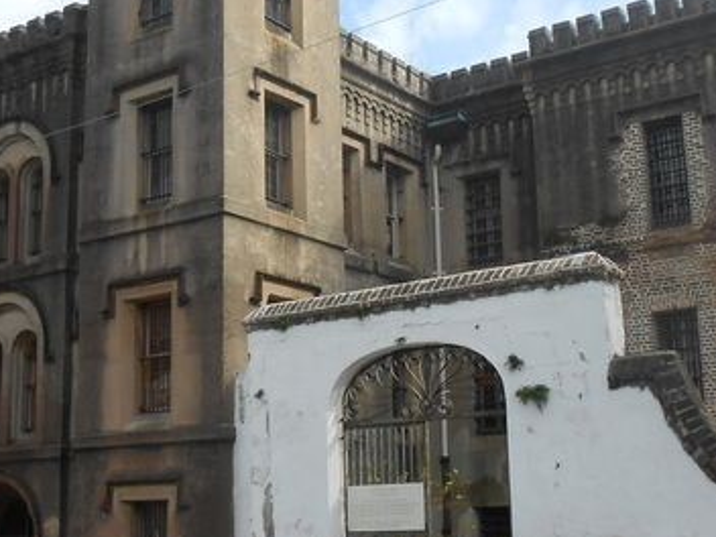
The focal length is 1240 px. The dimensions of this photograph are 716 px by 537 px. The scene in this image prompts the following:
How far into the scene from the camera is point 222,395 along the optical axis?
20.2m

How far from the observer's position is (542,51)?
25.6 metres

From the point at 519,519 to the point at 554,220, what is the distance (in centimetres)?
1159

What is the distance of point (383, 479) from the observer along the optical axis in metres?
15.9

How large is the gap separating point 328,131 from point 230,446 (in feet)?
22.3

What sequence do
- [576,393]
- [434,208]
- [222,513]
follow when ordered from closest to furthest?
[576,393]
[222,513]
[434,208]

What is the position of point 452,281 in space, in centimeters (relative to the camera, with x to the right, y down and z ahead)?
(115, 16, 1544)

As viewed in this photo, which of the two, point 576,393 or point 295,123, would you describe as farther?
point 295,123

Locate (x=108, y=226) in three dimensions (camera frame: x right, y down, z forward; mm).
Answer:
(-4527, -761, 22305)

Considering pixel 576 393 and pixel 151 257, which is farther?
pixel 151 257

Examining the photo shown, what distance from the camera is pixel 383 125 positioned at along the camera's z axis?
89.4 ft

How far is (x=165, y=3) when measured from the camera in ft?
75.0

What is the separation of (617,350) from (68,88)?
14.3 metres

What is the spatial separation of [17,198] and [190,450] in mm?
7987

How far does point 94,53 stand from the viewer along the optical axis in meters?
23.4

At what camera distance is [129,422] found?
21475mm

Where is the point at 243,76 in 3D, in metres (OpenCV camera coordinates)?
(-2.02, -3.38, 21.71)

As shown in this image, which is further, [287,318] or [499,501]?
[499,501]

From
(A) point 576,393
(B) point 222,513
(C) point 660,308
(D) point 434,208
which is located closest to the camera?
(A) point 576,393

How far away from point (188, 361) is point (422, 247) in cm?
838

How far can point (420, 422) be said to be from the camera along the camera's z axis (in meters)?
15.4

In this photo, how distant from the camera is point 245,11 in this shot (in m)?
22.0

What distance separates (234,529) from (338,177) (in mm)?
7431
